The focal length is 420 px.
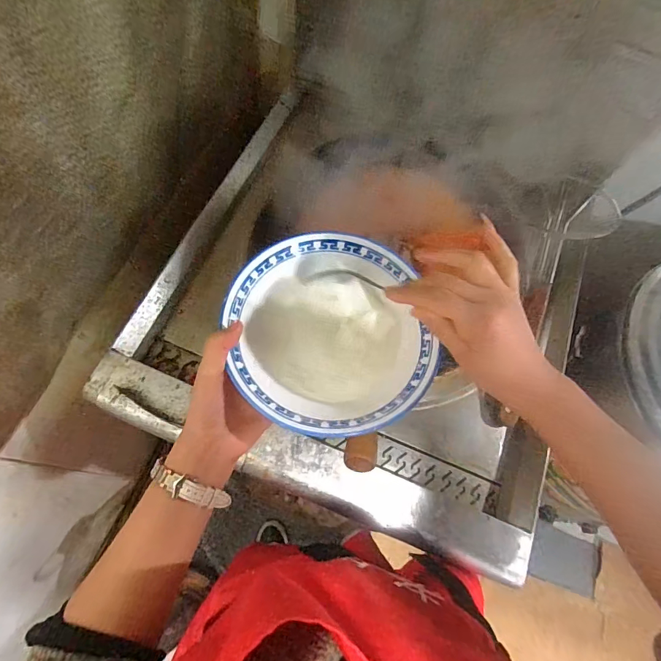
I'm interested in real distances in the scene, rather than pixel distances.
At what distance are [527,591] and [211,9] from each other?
1.747 meters

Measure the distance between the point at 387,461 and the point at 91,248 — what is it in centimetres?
60.2

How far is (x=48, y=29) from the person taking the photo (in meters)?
0.474

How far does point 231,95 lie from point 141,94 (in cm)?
29.4

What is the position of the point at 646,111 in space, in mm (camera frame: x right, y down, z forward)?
(528, -366, 694)

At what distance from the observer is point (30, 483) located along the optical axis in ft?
2.553

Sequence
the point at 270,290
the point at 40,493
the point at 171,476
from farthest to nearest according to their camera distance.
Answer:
the point at 40,493 > the point at 270,290 > the point at 171,476

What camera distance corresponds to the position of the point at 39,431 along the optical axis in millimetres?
744

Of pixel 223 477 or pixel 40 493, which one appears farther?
pixel 40 493

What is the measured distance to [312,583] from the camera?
283 mm

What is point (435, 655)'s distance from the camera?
24.9 cm

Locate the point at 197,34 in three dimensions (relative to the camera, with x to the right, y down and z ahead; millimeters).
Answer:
(-237, -526, 738)

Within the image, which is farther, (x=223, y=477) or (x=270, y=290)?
(x=270, y=290)

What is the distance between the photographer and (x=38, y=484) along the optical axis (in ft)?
2.657

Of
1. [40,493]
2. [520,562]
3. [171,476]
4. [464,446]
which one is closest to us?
[171,476]

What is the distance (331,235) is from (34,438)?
677 millimetres

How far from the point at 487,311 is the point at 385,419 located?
0.396 ft

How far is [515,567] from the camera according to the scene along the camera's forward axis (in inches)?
23.35

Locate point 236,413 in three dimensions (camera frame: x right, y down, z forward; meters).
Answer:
(-0.085, 0.075, 0.377)

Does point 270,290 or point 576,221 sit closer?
point 270,290

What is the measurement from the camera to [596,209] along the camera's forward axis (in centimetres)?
81.9

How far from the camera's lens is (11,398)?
0.637 meters

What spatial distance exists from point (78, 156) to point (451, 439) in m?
0.716
